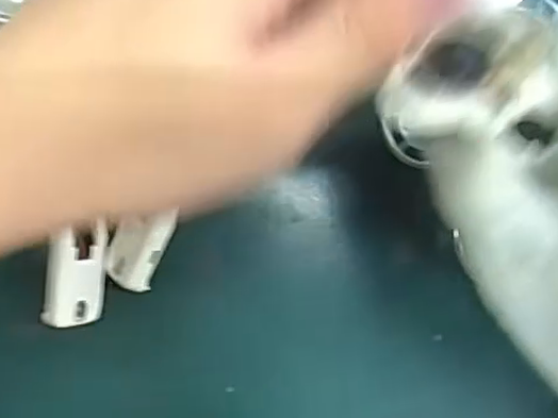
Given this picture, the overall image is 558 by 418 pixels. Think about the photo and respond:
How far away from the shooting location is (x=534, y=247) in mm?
206

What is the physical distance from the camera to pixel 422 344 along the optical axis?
1.039ft

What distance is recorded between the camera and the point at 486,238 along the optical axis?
21.4cm

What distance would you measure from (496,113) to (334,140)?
0.13 metres

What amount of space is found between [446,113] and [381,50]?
0.05 meters

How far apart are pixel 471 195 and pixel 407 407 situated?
13.9 cm

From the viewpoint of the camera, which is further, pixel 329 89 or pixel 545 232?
pixel 545 232

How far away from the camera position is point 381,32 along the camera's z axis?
0.15 m

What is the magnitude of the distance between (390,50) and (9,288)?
21.8 cm

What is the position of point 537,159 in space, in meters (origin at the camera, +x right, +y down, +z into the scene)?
(0.076, -0.015, 0.211)

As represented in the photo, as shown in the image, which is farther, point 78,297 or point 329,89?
point 78,297

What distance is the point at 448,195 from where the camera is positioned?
0.22 meters

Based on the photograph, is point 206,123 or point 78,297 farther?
point 78,297

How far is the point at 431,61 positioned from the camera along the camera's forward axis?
0.603 feet

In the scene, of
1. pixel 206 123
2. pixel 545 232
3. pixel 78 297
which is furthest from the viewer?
pixel 78 297

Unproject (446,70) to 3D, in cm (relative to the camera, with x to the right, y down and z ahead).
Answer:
(4.4, -3.6, 18.4)

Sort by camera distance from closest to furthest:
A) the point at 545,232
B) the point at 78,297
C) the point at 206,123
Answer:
the point at 206,123 < the point at 545,232 < the point at 78,297

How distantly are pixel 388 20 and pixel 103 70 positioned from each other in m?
0.06

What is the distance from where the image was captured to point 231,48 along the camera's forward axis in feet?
0.48

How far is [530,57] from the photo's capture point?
18.7cm

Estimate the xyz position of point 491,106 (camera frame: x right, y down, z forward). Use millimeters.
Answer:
(58, -28, 194)

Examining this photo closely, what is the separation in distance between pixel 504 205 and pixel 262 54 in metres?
0.10

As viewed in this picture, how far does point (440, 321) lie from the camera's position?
31.3cm
